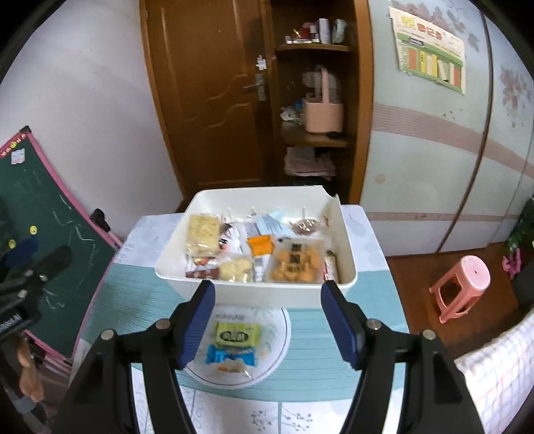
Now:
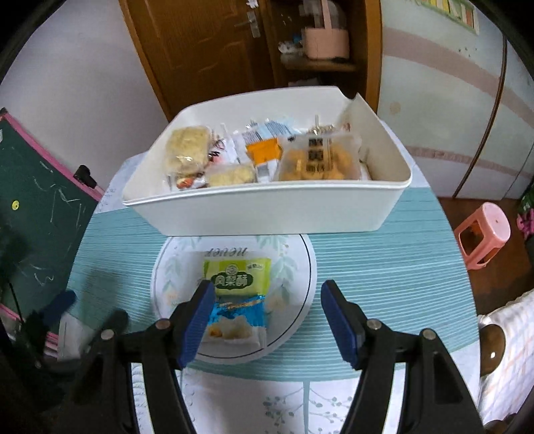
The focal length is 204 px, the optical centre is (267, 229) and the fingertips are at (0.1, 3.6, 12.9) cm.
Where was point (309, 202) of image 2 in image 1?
[287, 294]
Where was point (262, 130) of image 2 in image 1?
[260, 223]
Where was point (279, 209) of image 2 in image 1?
[267, 296]
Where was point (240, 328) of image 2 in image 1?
[238, 365]
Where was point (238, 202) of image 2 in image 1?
[240, 291]
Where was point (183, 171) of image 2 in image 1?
[200, 255]
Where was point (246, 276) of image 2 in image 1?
[244, 334]
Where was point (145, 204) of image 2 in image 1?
[172, 280]
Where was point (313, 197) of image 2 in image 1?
[290, 293]
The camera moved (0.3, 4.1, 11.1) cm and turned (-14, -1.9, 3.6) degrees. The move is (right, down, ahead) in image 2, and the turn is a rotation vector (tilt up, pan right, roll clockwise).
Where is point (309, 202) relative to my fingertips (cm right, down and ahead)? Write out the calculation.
Same point in image 1: (287, 294)
Lens distortion: too large to triangulate
Estimated depth ≈ 17.1 cm
Right of the camera ≈ 3.6 cm
Down from the camera ≈ -2.4 cm
Offset = (right, down, depth) − fingertips = (3.6, -2.4, 17.1) − (0.1, 3.6, 12.9) = (3.5, -6.0, 4.2) cm
Between the fingers? no
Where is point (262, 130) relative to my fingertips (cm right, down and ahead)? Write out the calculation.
Same point in image 1: (260, 223)
Lens distortion: too large to triangulate
Estimated depth ≈ 29.2 cm
Right of the camera ≈ -0.8 cm
Down from the camera ≈ -15.6 cm
Offset = (right, down, depth) − fingertips = (-0.8, -15.6, 29.2) − (0.1, 3.6, 12.9) = (-0.9, -19.2, 16.3) cm
Between the fingers? no
